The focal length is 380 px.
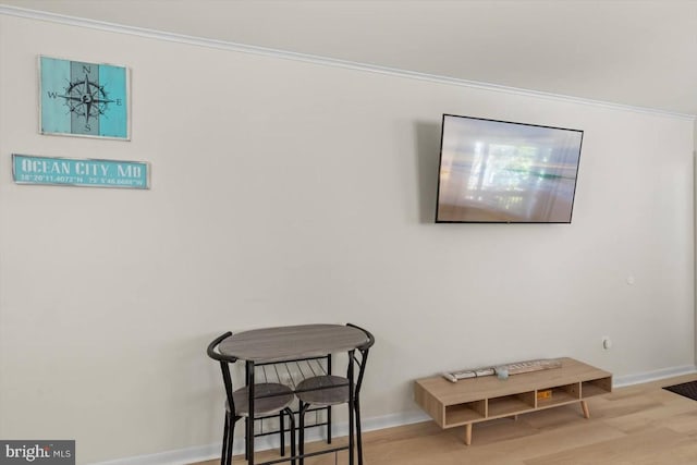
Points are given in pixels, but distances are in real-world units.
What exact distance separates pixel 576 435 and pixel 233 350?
2.33 metres

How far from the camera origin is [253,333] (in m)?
2.16

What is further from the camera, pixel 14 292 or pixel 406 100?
pixel 406 100

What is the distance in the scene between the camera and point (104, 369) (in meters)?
2.04

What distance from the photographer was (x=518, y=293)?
2.95m

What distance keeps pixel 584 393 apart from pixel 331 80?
2.82 m

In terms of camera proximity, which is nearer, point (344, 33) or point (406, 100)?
point (344, 33)

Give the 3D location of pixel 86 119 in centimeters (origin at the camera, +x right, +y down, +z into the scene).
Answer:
(-139, -60, 199)

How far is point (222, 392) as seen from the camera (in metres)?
2.23

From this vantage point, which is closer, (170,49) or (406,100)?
(170,49)

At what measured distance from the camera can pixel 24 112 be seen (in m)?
1.91

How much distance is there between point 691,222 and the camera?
359cm

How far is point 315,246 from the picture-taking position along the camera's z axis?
95.2 inches

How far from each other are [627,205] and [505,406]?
84.8 inches

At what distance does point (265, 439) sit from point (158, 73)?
226cm

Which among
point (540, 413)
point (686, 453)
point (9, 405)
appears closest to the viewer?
point (9, 405)

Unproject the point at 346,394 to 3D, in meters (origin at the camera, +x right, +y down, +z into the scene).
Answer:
(-0.01, 0.89, 2.05)

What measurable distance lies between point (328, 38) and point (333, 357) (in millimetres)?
1954

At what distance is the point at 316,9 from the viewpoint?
1856 mm

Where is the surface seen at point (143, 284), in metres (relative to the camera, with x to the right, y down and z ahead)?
(-1.15, 0.29, 2.11)

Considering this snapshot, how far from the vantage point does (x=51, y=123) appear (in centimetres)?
194

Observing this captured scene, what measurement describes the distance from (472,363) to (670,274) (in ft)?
7.49

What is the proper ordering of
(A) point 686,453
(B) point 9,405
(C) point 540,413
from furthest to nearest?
(C) point 540,413, (A) point 686,453, (B) point 9,405
